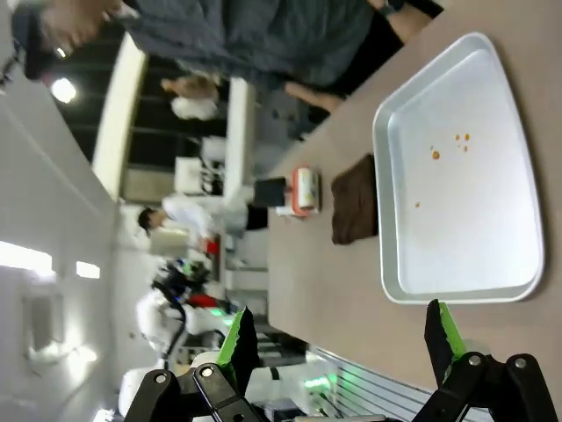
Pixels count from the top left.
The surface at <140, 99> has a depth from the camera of 596 centimetres.
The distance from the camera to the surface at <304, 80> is 76 centimetres.
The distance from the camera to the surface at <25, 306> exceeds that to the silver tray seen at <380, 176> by 154 centimetres.
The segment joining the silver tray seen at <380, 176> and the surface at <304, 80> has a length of 37 centimetres.
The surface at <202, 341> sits 291 centimetres from the camera.
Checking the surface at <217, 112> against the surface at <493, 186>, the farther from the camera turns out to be the surface at <217, 112>.
